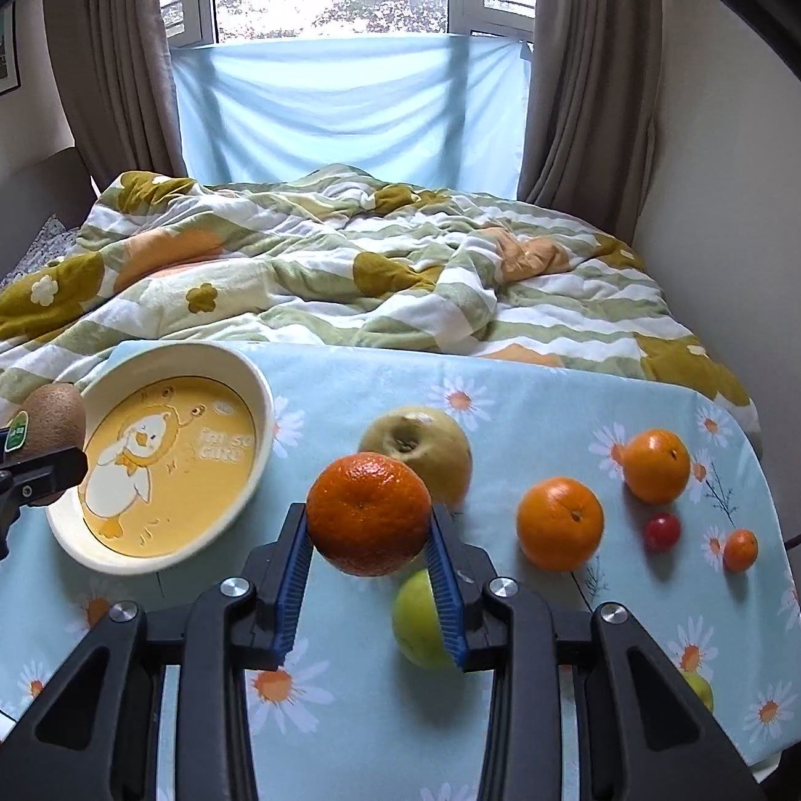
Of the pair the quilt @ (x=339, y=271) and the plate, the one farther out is the quilt.
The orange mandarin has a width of 4 centimeters.
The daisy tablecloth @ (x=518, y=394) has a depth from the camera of 30 centimeters.
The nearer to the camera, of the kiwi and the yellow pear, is the kiwi.
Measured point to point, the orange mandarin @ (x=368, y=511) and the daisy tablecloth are 24 centimeters apart.
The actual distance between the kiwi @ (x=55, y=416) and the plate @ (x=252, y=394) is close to 15 centimeters.
